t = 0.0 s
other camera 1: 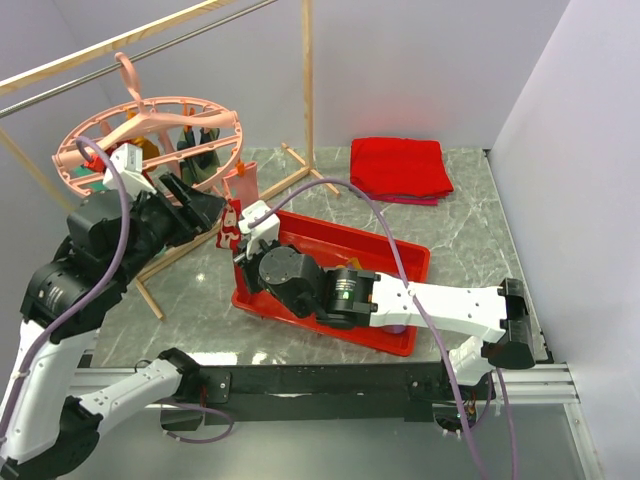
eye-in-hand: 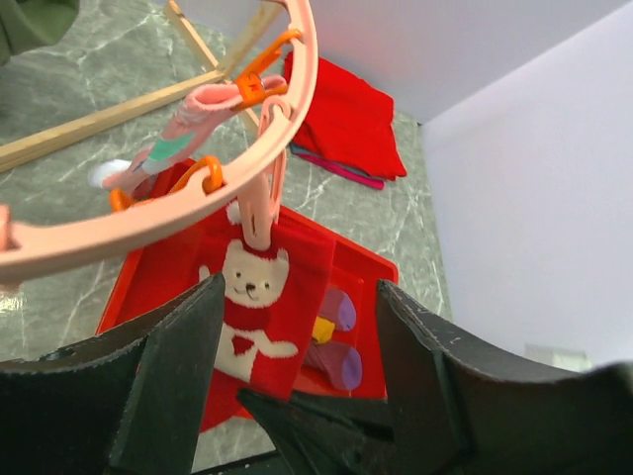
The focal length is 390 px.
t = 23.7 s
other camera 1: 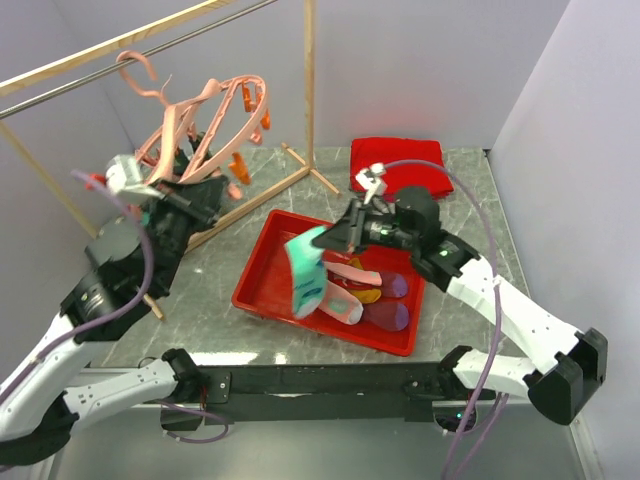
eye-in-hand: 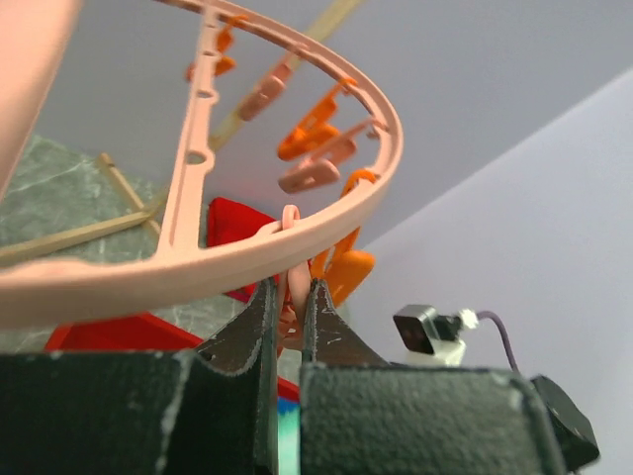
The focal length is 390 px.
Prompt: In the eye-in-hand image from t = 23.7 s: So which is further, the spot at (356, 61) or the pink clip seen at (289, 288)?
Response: The spot at (356, 61), by depth.

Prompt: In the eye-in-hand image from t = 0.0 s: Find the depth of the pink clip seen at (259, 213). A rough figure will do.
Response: Its depth is about 17 cm.

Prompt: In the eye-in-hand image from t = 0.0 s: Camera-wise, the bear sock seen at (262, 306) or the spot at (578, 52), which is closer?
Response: It looks like the bear sock seen at (262, 306) is nearer.

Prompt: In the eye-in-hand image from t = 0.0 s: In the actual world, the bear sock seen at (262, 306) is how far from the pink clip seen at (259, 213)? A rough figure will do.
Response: Around 6 cm.

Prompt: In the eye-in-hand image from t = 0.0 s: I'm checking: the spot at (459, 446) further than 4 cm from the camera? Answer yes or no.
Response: yes

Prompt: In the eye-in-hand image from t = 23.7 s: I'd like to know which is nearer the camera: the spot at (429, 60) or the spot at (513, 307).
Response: The spot at (429, 60) is the nearer one.

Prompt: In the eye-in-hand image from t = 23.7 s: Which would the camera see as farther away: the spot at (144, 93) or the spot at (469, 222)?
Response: The more distant is the spot at (469, 222).

